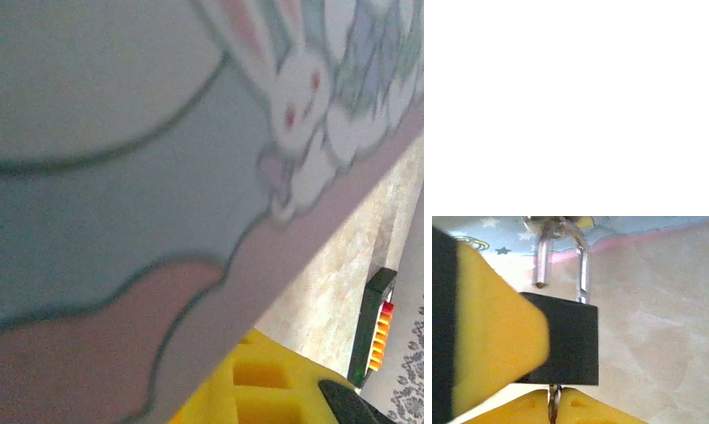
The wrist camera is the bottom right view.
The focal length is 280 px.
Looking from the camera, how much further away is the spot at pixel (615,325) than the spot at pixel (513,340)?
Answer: The spot at pixel (615,325) is 6.5 cm farther back.
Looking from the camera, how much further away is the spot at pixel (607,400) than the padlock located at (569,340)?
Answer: The spot at pixel (607,400) is 3.5 cm farther back.
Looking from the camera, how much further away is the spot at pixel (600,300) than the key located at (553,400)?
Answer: The spot at pixel (600,300) is 5.1 cm farther back.
